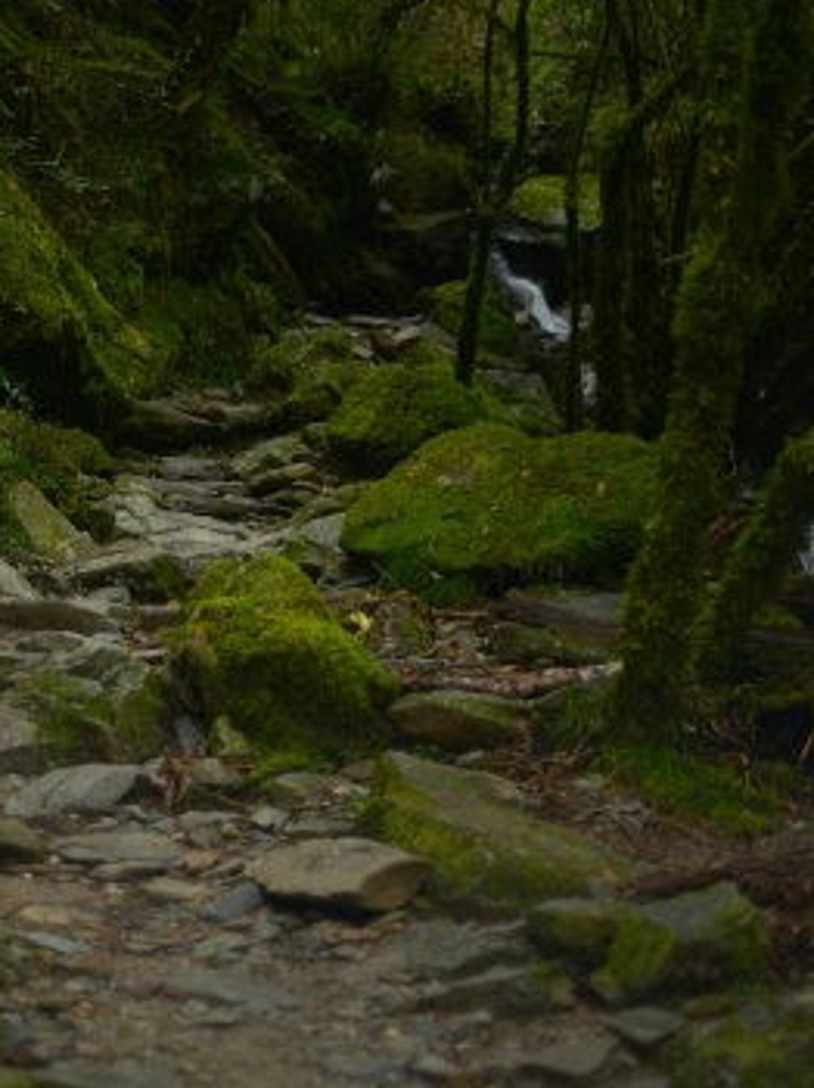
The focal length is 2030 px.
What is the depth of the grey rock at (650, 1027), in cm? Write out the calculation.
Edge pixels: (605, 1023), (686, 1023)
True size: about 16.5 cm
Size in pixels = 686 - 605 = 81 px
Depth = focal length * true size / size in pixels = 2030 * 16.5 / 81 = 413.5 cm
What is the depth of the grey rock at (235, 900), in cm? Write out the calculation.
Edge pixels: (204, 917), (259, 892)
True size: about 15.3 cm
Size in pixels = sqrt((259 - 204)^2 + (917 - 892)^2) = 60 px
Depth = focal length * true size / size in pixels = 2030 * 15.3 / 60 = 517.6 cm
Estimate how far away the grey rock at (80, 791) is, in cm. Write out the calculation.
Edge pixels: (6, 800), (138, 783)
True size: about 37.6 cm
Size in pixels = sqrt((138 - 6)^2 + (800 - 783)^2) = 133 px
Depth = focal length * true size / size in pixels = 2030 * 37.6 / 133 = 573.9 cm
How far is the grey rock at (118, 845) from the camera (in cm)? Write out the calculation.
Edge pixels: (54, 845), (182, 851)
True size: about 34.3 cm
Size in pixels = sqrt((182 - 54)^2 + (851 - 845)^2) = 128 px
Depth = focal length * true size / size in pixels = 2030 * 34.3 / 128 = 544.0 cm
